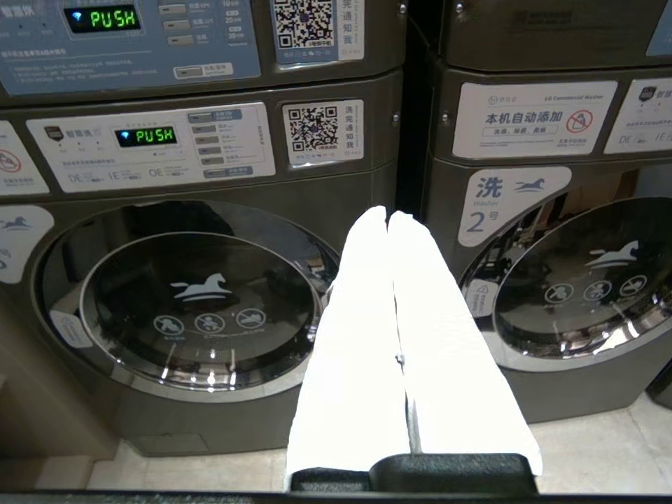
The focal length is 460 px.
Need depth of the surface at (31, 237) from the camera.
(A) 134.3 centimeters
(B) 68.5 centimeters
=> (B)
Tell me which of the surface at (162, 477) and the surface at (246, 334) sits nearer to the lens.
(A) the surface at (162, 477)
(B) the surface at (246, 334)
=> (B)
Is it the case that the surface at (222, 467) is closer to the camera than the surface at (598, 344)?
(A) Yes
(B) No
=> (B)
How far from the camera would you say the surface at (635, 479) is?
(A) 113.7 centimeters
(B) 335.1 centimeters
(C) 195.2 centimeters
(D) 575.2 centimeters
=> (A)
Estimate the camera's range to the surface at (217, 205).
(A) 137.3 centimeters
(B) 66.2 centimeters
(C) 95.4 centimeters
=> (B)
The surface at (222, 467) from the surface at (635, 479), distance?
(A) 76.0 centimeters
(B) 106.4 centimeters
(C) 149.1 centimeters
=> (B)
